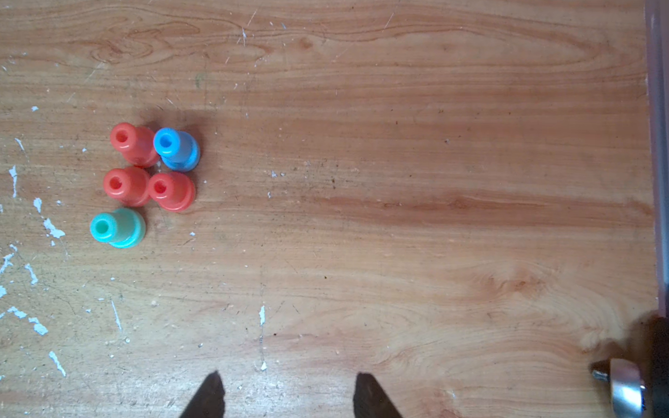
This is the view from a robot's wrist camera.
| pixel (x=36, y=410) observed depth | 19.3 centimeters |
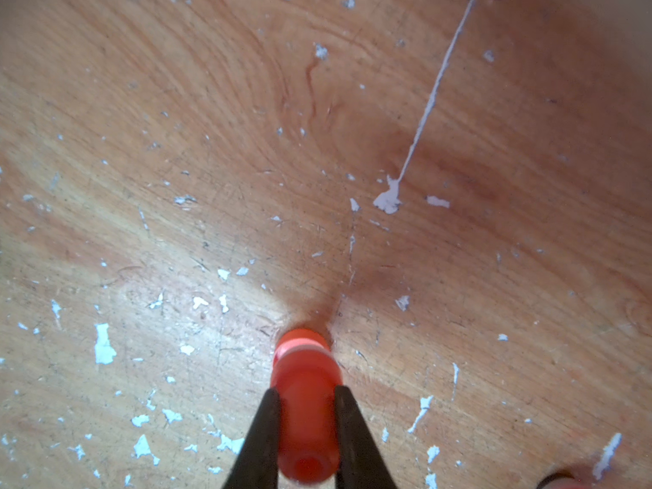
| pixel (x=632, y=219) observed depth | 13.0 centimeters |
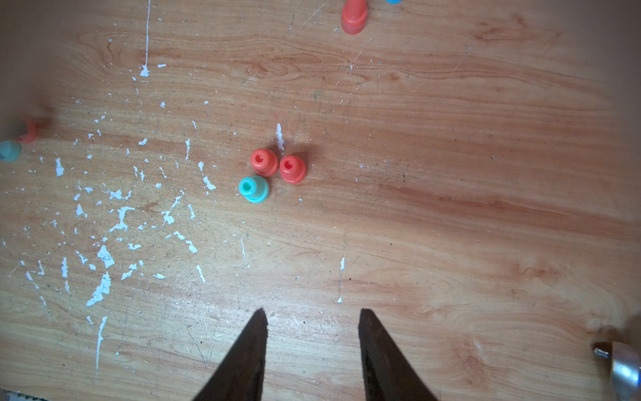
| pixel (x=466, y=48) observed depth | 23.7 centimeters |
